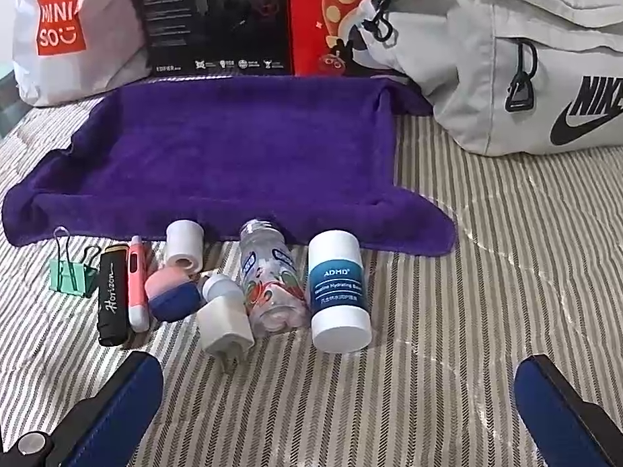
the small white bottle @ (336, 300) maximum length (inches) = 3.1
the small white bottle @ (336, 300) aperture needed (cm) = 3.4
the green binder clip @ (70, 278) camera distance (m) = 0.275
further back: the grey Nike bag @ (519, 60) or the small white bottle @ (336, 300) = grey Nike bag
